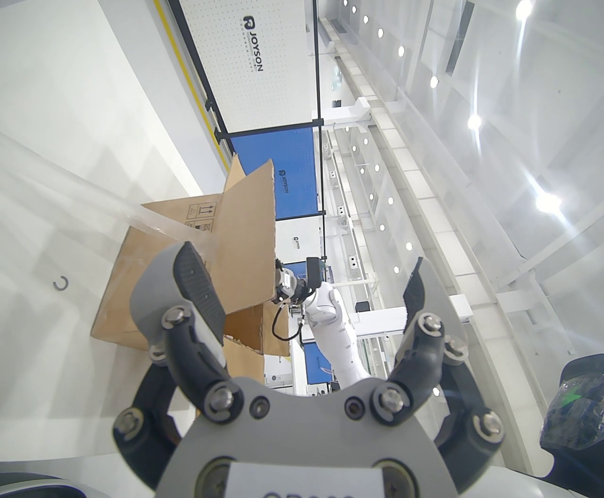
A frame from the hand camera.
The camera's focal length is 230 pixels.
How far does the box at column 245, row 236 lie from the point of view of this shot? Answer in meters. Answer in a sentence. Relative to the camera, the box at column 245, row 236 sits at a depth of 0.31 metres.
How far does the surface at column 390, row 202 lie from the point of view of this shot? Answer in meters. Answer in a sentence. The camera sees the surface at column 390, row 202 at a depth of 6.26 metres.
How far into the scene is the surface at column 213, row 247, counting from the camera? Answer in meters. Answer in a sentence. Looking through the camera, the surface at column 213, row 247 is about 0.33 metres away.
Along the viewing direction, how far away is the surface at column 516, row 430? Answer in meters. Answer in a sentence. The z-distance from the camera to the surface at column 516, row 430 is 3.26 metres.
